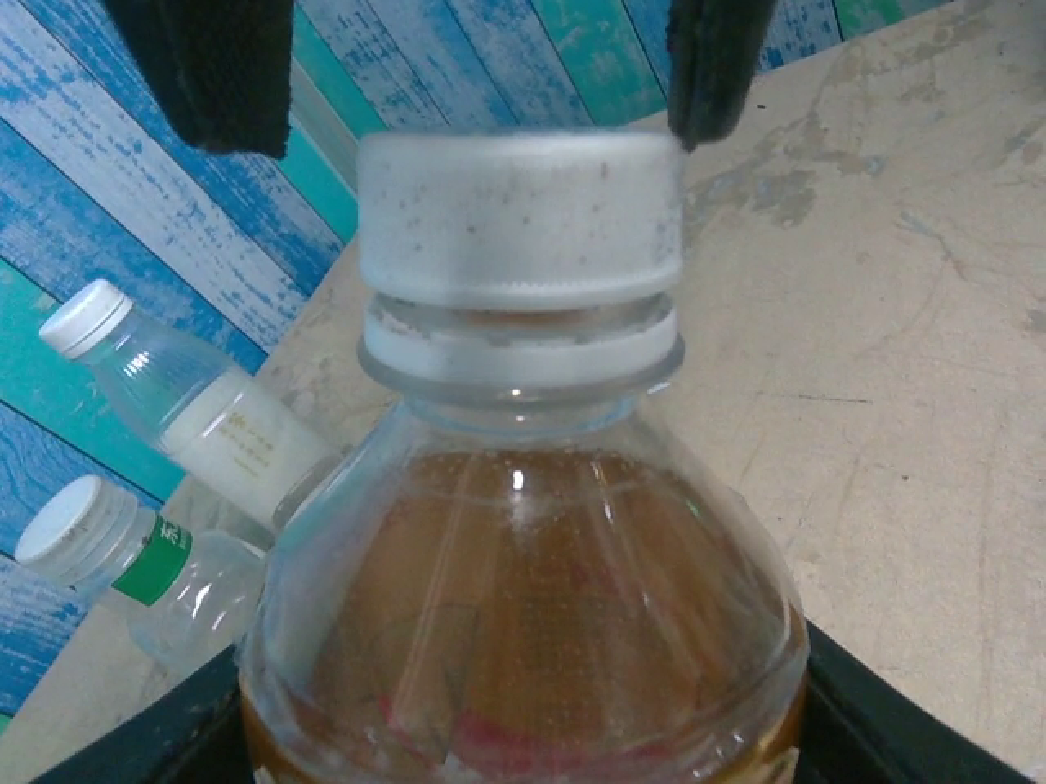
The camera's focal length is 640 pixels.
Question: What are the coordinates, in millimeters, of the bottle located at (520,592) in a camera-centered frame with axes x right, y down, z forward?
Answer: (-1, 20, 63)

